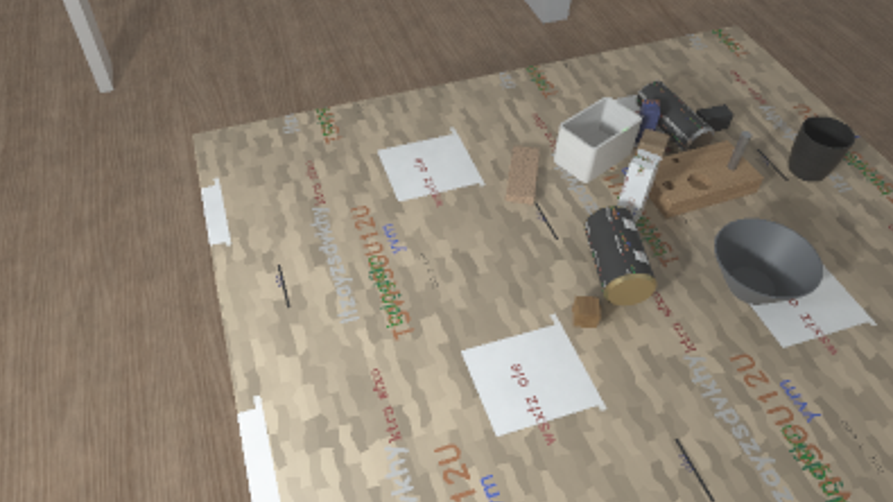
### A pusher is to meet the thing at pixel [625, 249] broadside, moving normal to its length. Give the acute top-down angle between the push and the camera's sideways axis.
8°.

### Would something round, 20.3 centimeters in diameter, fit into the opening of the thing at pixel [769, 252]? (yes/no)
No.

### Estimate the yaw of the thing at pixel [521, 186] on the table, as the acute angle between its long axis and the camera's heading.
7°.

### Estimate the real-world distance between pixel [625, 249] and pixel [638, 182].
10.4 centimeters.

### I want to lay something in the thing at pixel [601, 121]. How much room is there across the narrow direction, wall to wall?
6.3 centimeters.

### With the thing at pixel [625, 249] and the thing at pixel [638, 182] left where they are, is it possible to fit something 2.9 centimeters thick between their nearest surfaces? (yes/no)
No.

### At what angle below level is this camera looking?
51°.

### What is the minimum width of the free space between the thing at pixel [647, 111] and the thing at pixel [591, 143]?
1.6 centimeters.

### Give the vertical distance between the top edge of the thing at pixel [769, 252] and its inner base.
5.8 centimeters.

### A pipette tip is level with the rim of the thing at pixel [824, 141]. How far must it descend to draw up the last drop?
7.2 centimeters.

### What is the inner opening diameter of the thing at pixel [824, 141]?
6.8 centimeters.

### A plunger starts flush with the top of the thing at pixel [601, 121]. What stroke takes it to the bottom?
6.5 centimeters.

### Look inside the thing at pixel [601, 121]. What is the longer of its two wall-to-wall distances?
10.4 centimeters.

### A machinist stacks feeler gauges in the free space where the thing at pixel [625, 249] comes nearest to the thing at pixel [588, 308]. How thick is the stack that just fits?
0.9 centimeters.

